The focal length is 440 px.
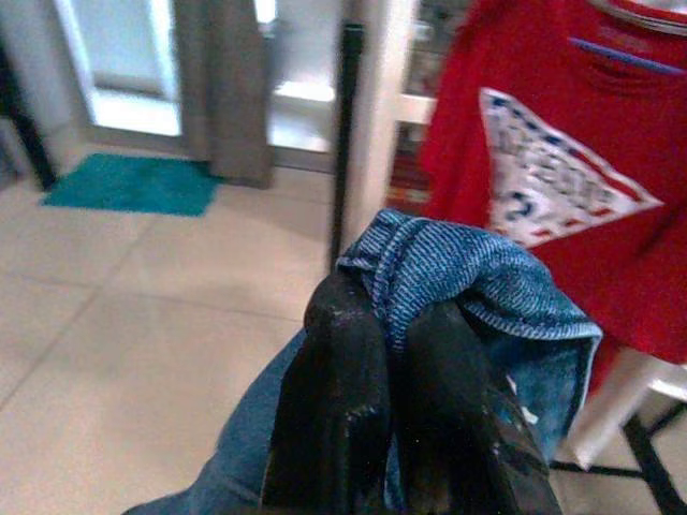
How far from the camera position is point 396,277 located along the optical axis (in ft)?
0.26

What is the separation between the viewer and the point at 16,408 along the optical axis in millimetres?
829

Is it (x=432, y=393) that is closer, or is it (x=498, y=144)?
(x=432, y=393)

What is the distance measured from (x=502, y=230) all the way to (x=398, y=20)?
0.59 metres

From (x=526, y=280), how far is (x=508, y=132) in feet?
1.62

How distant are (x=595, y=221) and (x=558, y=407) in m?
0.43

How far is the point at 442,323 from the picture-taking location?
0.236 feet

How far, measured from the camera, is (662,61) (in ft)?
1.28

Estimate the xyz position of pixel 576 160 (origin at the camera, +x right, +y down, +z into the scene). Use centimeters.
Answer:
(24.9, -10.5, 47.2)

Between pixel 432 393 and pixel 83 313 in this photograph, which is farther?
pixel 83 313

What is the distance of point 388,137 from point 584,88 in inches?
25.28

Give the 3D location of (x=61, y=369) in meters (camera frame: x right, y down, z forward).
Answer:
(-0.593, 0.234, 0.896)

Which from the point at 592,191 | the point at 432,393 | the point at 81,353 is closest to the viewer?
the point at 432,393

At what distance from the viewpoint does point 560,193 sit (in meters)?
0.49

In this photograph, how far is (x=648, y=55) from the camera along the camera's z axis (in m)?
0.39

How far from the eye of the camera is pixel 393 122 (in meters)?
1.03

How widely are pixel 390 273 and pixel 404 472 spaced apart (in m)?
0.03

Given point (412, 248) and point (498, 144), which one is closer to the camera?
point (412, 248)

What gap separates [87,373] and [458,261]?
3.341ft

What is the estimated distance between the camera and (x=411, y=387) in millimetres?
67

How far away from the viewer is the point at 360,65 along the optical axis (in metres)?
0.49

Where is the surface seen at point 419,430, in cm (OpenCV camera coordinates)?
(1.1, 2.6, 6.5)

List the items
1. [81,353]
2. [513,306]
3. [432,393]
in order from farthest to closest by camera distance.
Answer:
1. [81,353]
2. [513,306]
3. [432,393]
